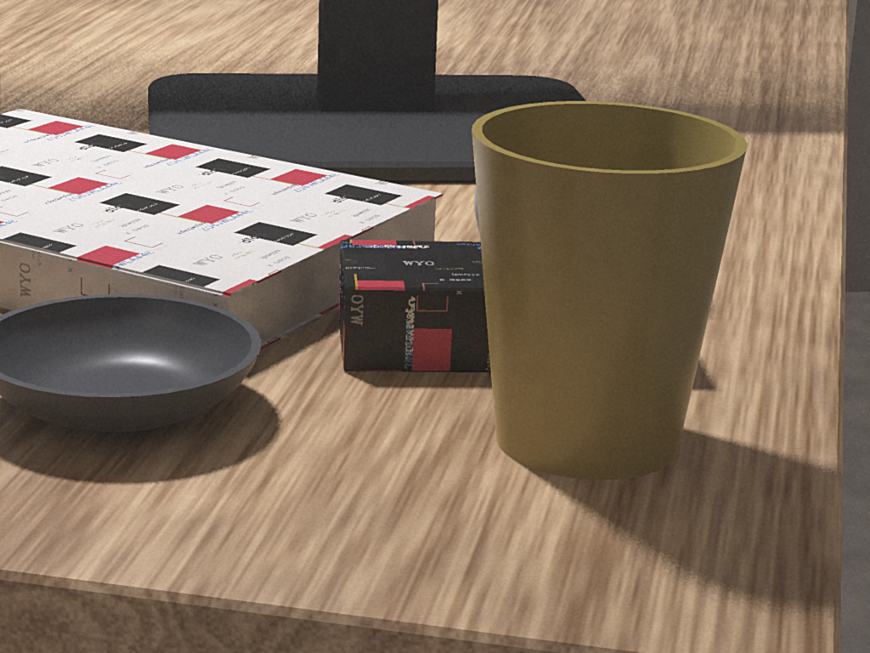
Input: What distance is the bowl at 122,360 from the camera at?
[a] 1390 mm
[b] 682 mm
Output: [b] 682 mm
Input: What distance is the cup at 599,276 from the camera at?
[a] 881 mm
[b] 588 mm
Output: [b] 588 mm
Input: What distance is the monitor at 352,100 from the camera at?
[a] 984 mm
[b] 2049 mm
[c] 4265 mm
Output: [a] 984 mm
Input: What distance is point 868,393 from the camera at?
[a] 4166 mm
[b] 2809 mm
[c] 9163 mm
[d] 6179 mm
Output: [b] 2809 mm
